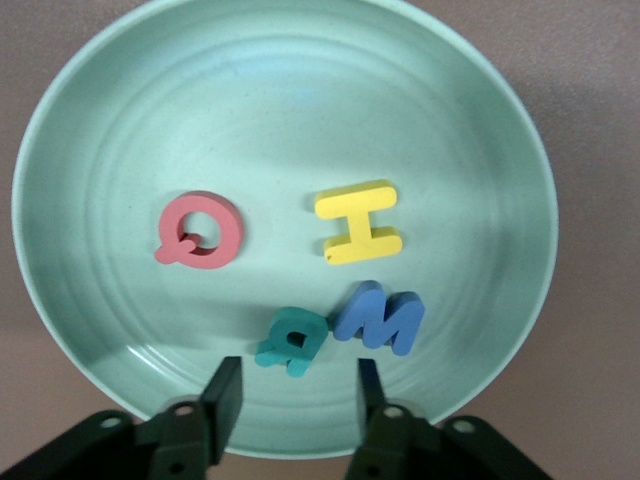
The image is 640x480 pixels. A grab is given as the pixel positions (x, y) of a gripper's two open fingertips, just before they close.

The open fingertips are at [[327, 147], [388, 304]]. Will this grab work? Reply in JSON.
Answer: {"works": false, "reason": "blocked"}

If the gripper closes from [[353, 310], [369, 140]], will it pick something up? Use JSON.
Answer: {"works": false, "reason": "blocked"}

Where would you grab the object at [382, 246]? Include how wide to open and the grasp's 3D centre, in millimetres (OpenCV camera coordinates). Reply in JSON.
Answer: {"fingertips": [[328, 155], [401, 264]], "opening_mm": 59, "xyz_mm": [18, -13, 160]}

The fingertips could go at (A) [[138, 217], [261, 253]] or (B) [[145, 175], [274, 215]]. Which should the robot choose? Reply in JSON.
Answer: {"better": "A", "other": "slips"}

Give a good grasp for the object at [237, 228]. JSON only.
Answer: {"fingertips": [[136, 196], [260, 261]]}

